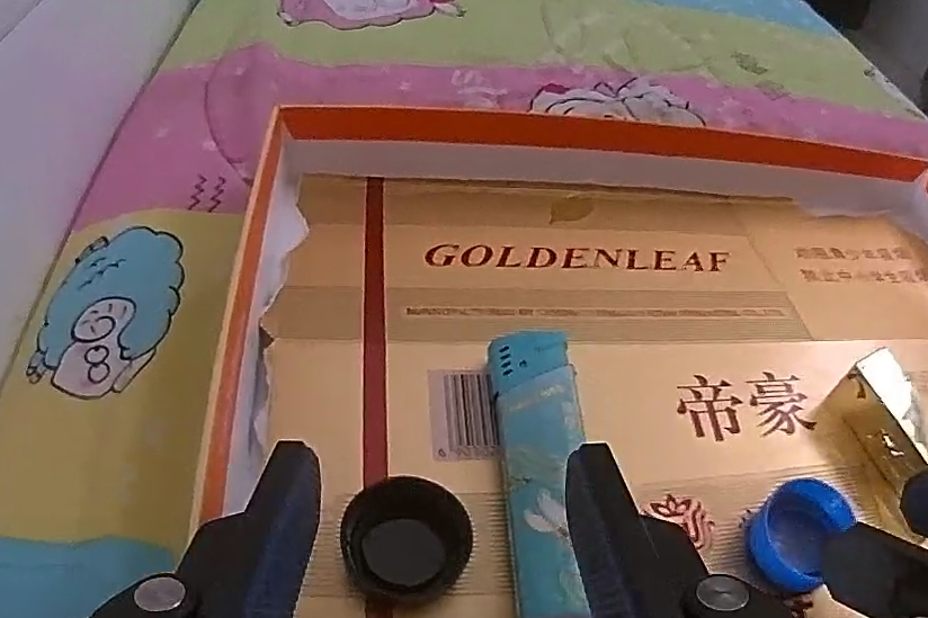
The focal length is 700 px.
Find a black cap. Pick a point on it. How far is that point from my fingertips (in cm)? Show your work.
Where the fingertips would meet: at (446, 461), depth ≈ 13.1 cm
Black cap: at (406, 540), depth ≈ 15.3 cm
Ahead = object depth − fingertip depth = 15.3 − 13.1 = 2.2 cm
Right of the fingertips ≈ -0.9 cm
Down from the fingertips ≈ 2.6 cm
Distance = √(ahead² + right² + down²) = √(2.2² + (-0.9)² + 2.6²) = 3.5 cm
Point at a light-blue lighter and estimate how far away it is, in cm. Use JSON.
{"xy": [541, 478], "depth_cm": 16.3}
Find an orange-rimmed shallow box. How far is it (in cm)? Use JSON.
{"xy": [893, 288], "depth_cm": 24.7}
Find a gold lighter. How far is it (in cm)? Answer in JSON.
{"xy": [890, 422], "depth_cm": 17.9}
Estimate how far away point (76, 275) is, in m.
0.21
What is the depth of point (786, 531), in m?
0.16
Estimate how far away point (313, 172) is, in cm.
25.7
